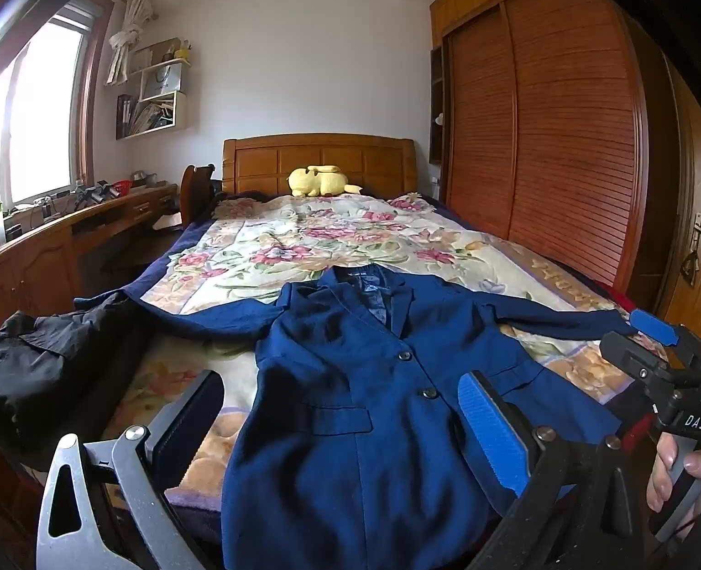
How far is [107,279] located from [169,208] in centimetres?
78.3

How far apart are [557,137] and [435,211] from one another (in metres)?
0.918

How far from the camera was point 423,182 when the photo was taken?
210.3 centimetres

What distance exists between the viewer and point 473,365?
0.413m

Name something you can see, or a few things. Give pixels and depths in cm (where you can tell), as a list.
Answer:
- desk (73, 225)
- yellow plush toy (319, 179): 167.8 cm
- dark blue blazer (347, 398): 33.9 cm
- black garment (50, 354)
- floral blanket (328, 244): 102.3 cm
- slatted wardrobe (552, 147): 83.0 cm

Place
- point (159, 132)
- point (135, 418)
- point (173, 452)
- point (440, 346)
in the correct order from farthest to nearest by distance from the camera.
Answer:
point (159, 132) > point (440, 346) > point (135, 418) > point (173, 452)

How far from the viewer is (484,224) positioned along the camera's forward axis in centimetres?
140.2

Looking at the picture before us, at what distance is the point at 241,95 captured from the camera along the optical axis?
63.33 inches

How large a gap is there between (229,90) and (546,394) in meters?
2.332

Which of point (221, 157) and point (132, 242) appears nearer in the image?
point (132, 242)

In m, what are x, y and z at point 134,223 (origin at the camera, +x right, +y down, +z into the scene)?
(-1.224, -0.369, 1.236)

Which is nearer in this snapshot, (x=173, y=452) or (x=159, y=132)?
(x=173, y=452)

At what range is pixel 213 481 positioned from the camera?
198mm

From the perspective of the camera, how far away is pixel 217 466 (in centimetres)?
21.5

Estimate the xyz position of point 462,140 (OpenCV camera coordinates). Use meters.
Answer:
(0.694, -0.897, 1.489)

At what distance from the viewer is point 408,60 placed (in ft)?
5.455

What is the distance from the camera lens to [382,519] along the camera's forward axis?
0.188 meters

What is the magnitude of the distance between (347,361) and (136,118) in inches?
87.31
